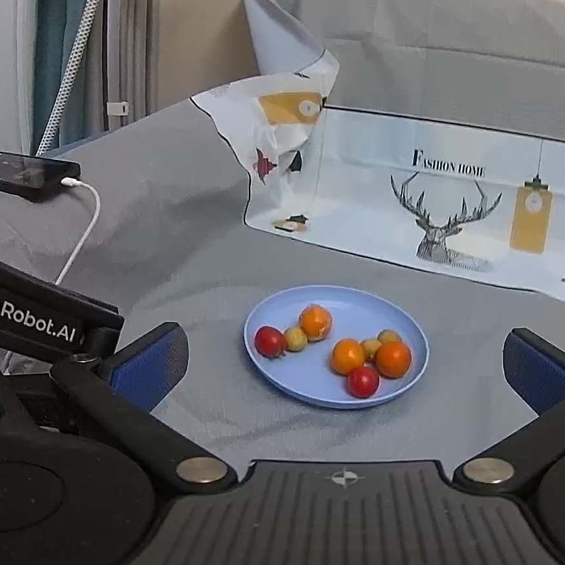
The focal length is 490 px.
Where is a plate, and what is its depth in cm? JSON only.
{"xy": [305, 377], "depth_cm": 47.0}
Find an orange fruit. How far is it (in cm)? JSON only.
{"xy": [349, 356], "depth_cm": 47.4}
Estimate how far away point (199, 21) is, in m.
1.097
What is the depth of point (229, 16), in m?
1.065
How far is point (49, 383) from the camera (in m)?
0.081
